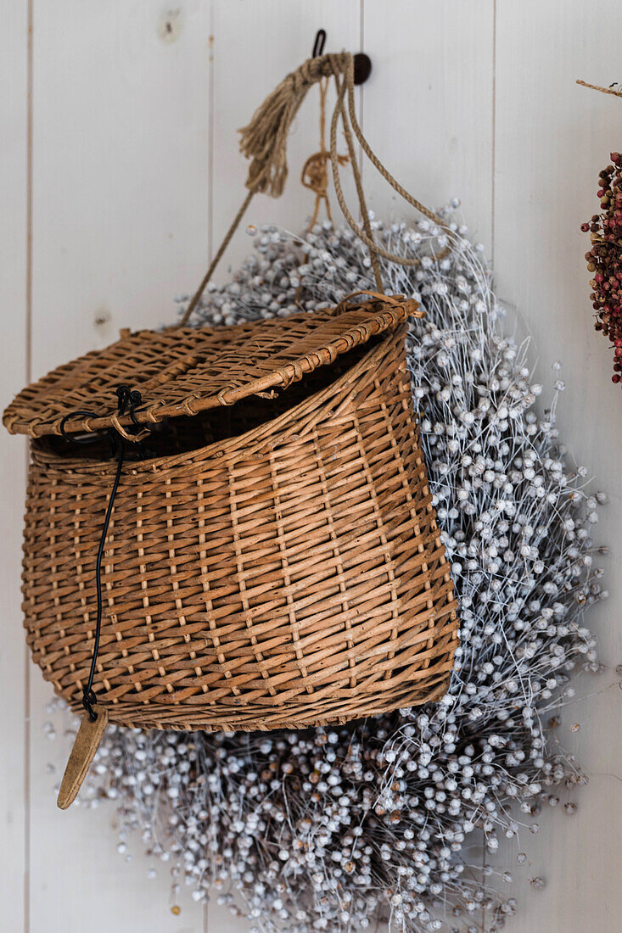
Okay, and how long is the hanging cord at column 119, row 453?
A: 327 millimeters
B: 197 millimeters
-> B
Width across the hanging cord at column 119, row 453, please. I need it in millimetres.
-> 4 millimeters
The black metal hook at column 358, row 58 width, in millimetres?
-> 22 millimeters
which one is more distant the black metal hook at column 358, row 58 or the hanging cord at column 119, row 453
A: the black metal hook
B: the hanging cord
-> A
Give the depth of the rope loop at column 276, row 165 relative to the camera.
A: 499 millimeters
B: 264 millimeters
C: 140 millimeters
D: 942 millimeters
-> D
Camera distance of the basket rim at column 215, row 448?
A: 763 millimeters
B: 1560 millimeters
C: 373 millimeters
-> A
